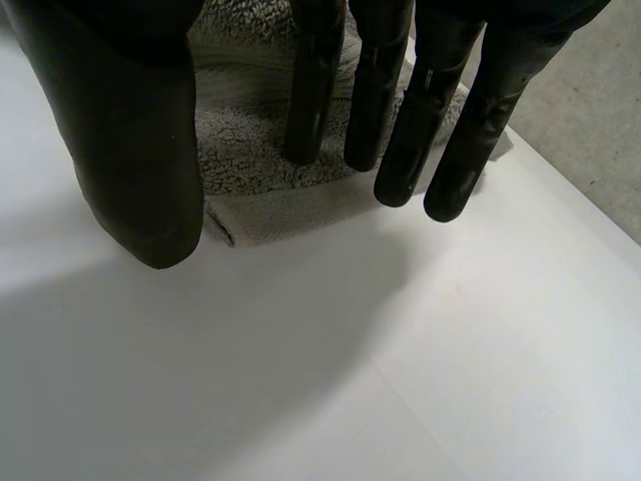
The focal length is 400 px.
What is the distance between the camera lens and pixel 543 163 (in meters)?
0.53

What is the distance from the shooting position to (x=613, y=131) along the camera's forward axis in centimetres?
50.1

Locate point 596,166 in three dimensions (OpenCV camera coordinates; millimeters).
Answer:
(372, -94, 521)

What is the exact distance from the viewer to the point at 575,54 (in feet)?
1.66

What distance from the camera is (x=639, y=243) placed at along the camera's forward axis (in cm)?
51.2

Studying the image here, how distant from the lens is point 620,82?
1.592 ft

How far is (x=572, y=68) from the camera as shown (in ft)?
1.67

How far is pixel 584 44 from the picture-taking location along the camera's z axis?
49.7 cm

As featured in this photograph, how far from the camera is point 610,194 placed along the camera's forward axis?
1.700 feet

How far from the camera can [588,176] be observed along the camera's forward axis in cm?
52.8
